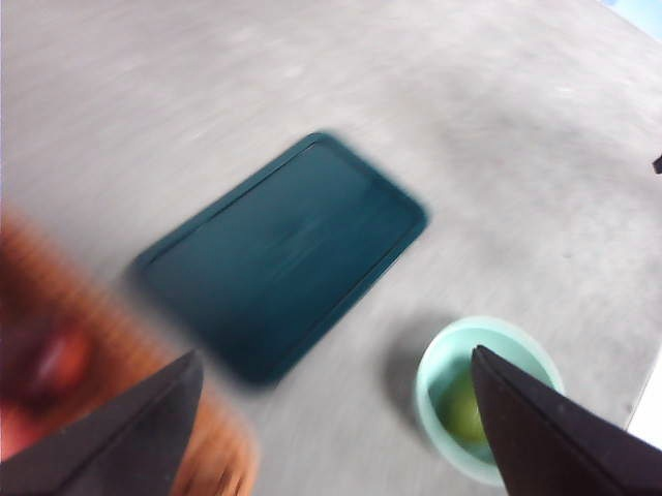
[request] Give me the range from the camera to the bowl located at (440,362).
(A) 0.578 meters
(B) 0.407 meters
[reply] (B) 0.407 meters
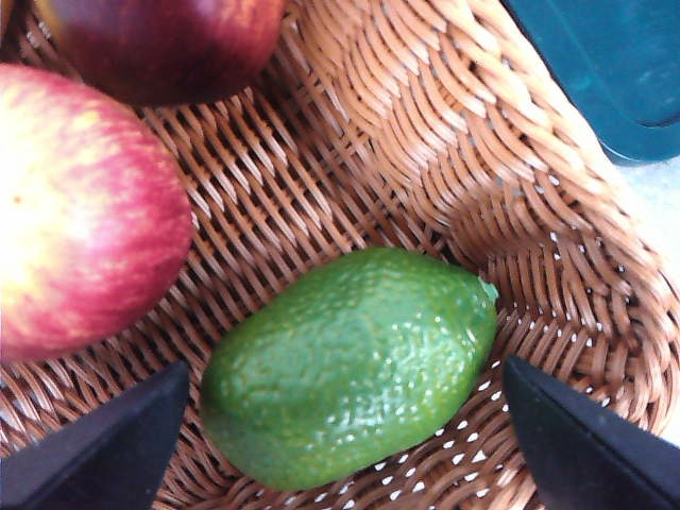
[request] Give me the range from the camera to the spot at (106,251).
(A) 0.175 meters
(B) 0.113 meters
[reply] (B) 0.113 meters
